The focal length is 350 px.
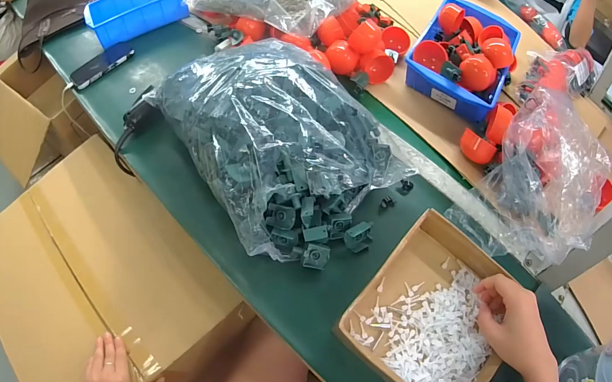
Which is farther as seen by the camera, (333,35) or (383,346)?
(333,35)

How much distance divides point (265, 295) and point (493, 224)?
321 mm

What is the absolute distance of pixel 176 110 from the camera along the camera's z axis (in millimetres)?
459

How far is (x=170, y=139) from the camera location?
515mm

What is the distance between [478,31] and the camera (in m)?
0.582

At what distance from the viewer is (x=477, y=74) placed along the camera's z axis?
0.509m

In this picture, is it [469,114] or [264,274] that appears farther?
[469,114]

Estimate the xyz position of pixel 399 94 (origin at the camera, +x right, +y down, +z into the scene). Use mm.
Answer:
(177, -176, 606)

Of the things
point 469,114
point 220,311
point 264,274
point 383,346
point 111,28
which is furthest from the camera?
point 111,28

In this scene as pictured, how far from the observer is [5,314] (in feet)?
1.233

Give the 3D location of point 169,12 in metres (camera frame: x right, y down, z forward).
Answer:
(-0.298, -0.423, 0.681)

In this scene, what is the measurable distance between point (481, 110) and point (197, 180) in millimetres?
486

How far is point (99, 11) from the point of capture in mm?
694

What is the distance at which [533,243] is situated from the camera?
15.28 inches

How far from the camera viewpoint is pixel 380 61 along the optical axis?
0.591 m

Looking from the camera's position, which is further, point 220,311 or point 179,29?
point 179,29

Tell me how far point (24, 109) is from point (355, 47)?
32.05 inches

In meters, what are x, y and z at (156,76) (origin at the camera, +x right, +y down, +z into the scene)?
(-0.285, -0.229, 0.604)

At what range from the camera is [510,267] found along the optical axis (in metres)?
0.428

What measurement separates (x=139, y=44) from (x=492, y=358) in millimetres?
862

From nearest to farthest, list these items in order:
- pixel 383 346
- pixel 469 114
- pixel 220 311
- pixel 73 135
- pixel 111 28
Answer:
pixel 383 346 < pixel 220 311 < pixel 469 114 < pixel 111 28 < pixel 73 135

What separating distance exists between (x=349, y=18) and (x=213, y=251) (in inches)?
21.12

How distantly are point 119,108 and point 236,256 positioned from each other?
372 millimetres
